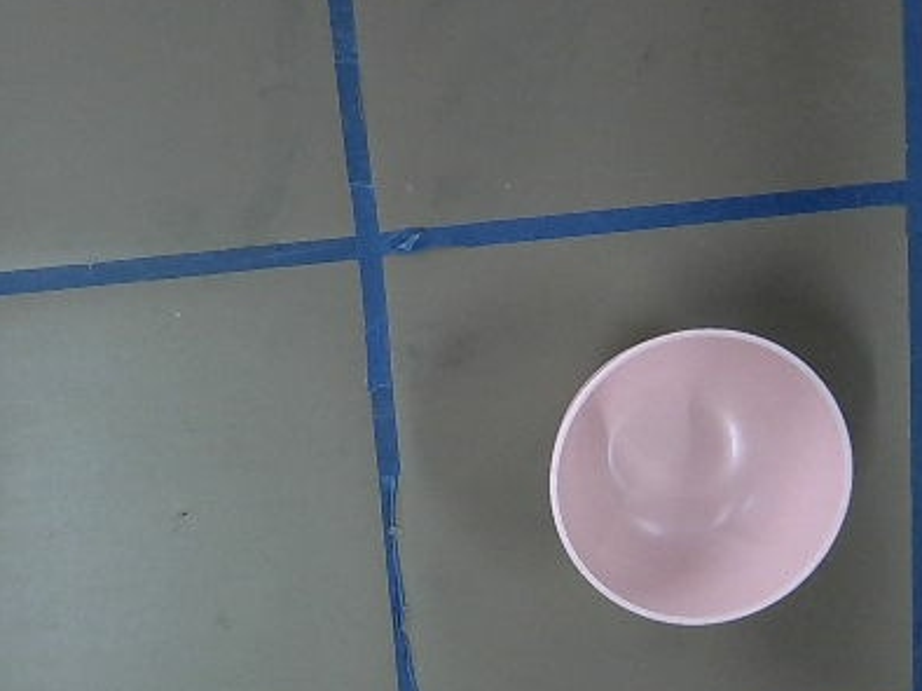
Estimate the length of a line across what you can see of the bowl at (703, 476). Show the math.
Physical size ~ 11.8 cm
Edges: (702, 331), (702, 624)
Size in pixels = 624 - 331 = 293 px
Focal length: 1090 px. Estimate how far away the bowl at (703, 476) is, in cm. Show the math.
Distance = focal length * physical size / size in pixels = 1090 * 11.8 / 293 = 43.9 cm
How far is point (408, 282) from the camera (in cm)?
46.5
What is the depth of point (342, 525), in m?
0.483
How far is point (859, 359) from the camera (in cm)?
47.6
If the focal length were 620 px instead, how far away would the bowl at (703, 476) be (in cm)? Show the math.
Distance = focal length * physical size / size in pixels = 620 * 11.8 / 293 = 25.0 cm
